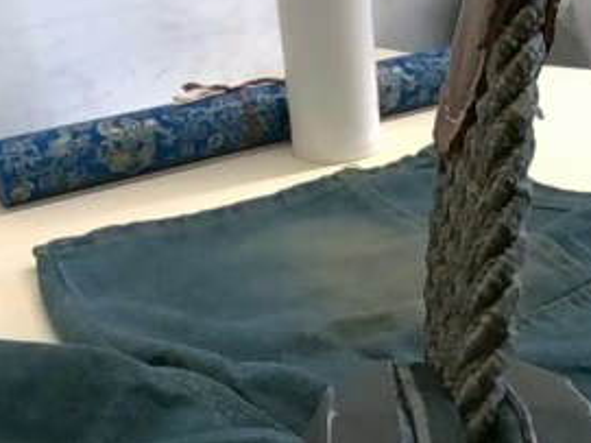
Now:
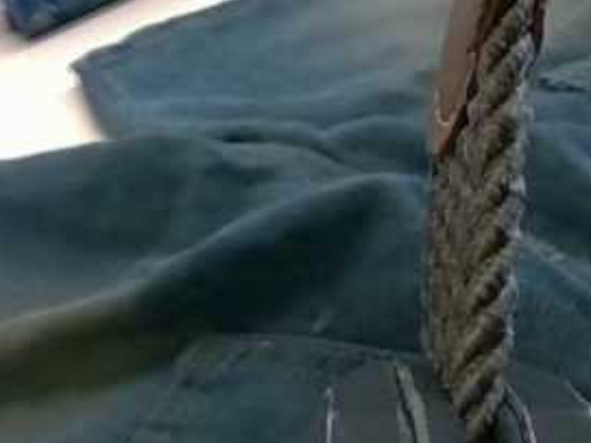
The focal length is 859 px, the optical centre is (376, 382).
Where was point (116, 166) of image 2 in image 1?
[52, 370]
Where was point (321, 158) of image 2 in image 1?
[232, 394]
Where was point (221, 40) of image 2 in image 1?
[172, 251]
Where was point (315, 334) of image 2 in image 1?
out of view
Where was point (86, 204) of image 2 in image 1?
[16, 397]
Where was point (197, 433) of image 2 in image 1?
out of view
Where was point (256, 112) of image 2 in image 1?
[187, 331]
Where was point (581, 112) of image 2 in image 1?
hidden
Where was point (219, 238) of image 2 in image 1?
out of view
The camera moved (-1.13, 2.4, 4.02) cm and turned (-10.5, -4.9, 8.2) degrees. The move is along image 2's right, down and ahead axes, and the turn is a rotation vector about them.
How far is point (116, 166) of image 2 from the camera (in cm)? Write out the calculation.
Same point in image 1: (52, 370)
Lens distortion: small
Corrected for the turn = (52, 370) rotated by (10.5, 4.9, -8.2) degrees = (120, 254)
Parallax in y = 254 - 166 = 88 px
Pixels from centre = 254 - 382 = -128 px
Depth = (focal length × move down - pixels from centre × move ahead) / parallax = (859 × 2.4 - (-128) × 4.02) / 88 = (2061.6 - (-514.56)) / 88 = 2576.16 / 88 = 29.3 cm
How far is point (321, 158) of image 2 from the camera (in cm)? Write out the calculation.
Same point in image 1: (232, 394)
Lens distortion: small
Corrected for the turn = (232, 394) rotated by (10.5, 4.9, -8.2) degrees = (297, 252)
Parallax in y = 252 - 158 = 94 px
Pixels from centre = 252 - 382 = -130 px
Depth = (focal length × move down - pixels from centre × move ahead) / parallax = (859 × 2.4 - (-130) × 4.02) / 94 = (2061.6 - (-522.6)) / 94 = 2584.2 / 94 = 27.5 cm
